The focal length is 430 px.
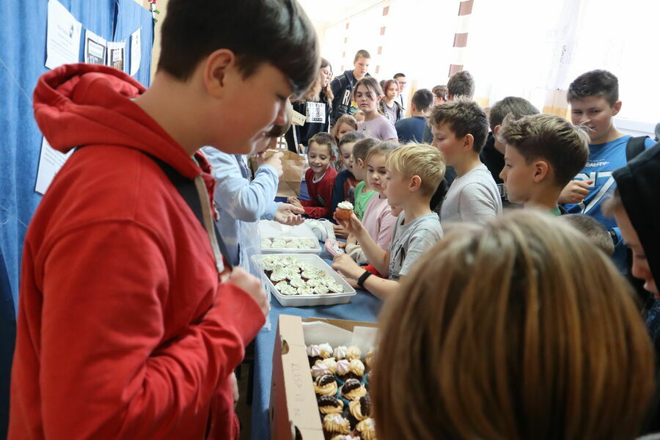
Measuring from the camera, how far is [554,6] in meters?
3.58

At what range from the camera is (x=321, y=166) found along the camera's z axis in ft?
12.5

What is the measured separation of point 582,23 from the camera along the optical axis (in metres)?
3.33

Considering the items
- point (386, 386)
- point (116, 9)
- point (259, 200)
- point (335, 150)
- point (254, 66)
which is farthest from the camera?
point (335, 150)

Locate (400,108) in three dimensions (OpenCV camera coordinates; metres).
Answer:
(1.11, -1.76, 6.75)

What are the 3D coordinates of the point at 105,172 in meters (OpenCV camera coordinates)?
(-0.32, -0.07, 0.60)

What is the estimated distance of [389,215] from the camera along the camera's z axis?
249cm

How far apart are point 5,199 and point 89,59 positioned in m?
0.85

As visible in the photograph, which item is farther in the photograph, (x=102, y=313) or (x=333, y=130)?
(x=333, y=130)

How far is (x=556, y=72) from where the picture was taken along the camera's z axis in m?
3.57

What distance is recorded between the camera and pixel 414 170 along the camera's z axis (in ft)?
6.41

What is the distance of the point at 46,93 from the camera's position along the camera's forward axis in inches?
29.2

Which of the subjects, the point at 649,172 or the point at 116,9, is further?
the point at 116,9

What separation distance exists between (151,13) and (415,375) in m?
3.98

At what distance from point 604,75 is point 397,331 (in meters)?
2.45

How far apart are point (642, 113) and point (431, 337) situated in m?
3.64

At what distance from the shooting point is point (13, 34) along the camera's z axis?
1164 millimetres

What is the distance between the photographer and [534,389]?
0.44 metres

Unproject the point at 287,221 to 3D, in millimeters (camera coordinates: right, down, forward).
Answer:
(-230, 6, 2326)

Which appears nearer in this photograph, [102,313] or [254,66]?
[102,313]

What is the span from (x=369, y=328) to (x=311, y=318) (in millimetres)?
220

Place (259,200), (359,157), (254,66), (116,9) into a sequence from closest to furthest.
(254,66) < (259,200) < (116,9) < (359,157)

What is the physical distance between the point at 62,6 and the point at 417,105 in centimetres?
418
